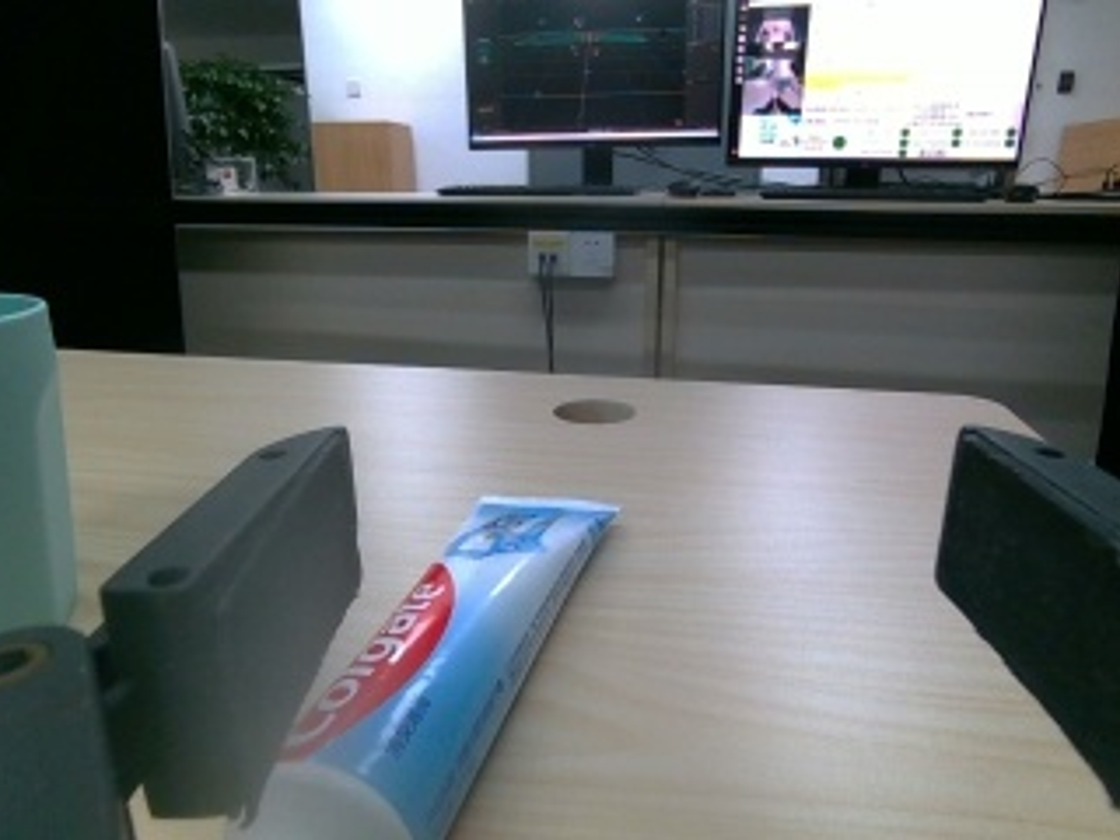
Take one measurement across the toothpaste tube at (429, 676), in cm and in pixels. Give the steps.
Physical size ≈ 3.5 cm
Edge pixels: (373, 642), (502, 720)
Size in the image = √((502 − 373)² + (720 − 642)²) = 151 px
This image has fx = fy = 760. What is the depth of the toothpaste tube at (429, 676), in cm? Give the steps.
Depth = focal length × physical size ÷ size in the image = 760 × 3.5 ÷ 151 = 17.6 cm
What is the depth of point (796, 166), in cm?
168.1
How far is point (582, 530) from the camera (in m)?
0.272
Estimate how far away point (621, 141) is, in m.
1.783
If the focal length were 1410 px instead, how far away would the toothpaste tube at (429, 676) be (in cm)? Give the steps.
Depth = focal length × physical size ÷ size in the image = 1410 × 3.5 ÷ 151 = 32.7 cm
